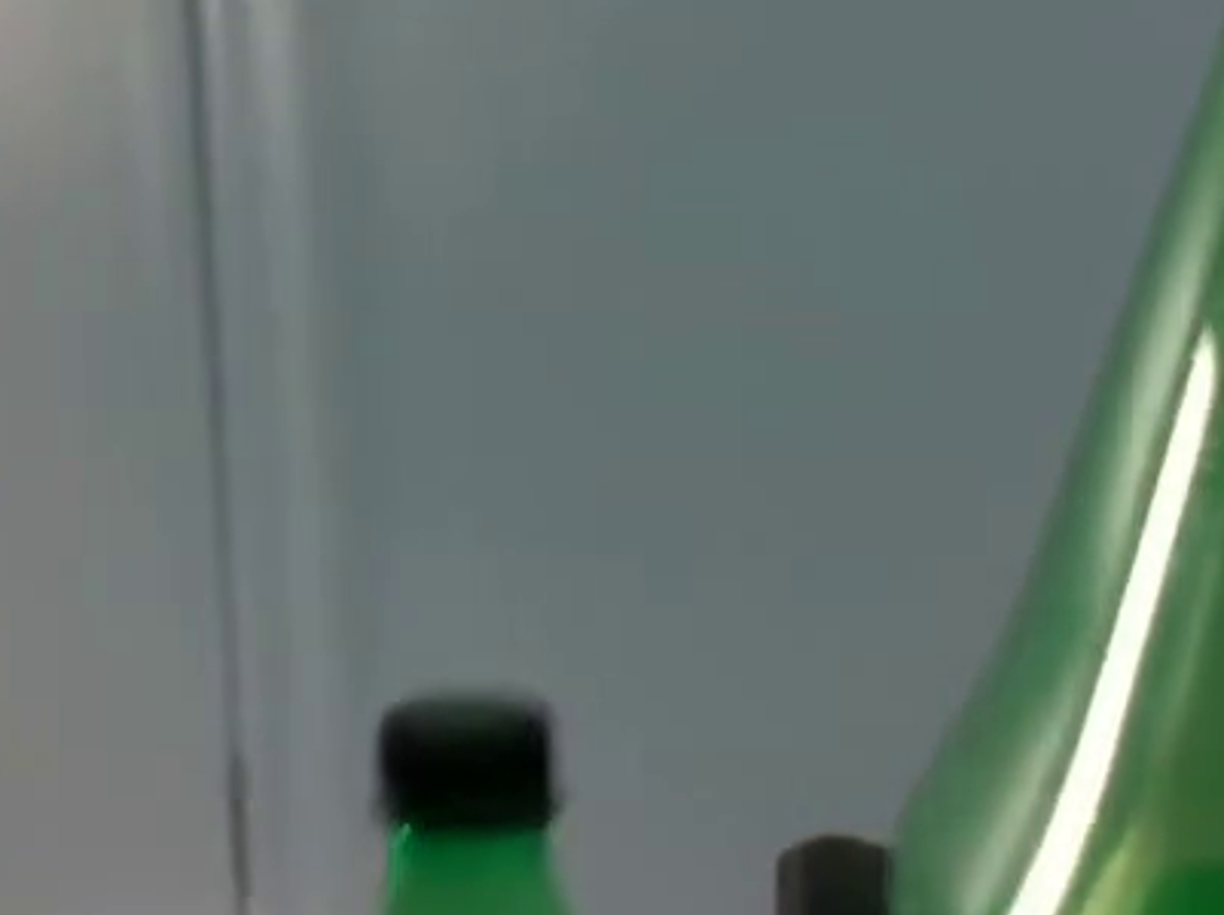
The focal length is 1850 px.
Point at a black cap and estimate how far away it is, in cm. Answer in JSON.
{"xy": [462, 760], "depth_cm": 29.4}
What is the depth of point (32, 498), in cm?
65.9
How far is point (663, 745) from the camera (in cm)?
50.3
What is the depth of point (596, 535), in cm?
50.8
